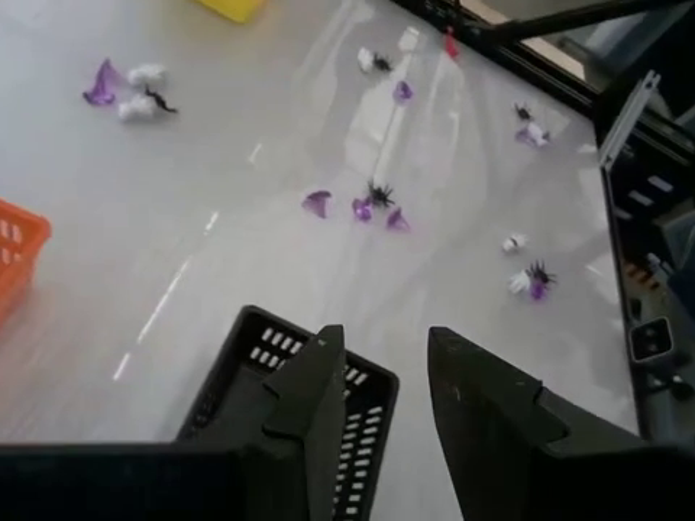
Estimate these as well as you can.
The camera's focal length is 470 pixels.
The gripper's vertical error to the black tray at (371, 392), expressed in its own frame, is 13.3 centimetres down.
Measured along the approach axis, the fingertips are short of the black tray at (371, 392) by 17.1 centimetres.
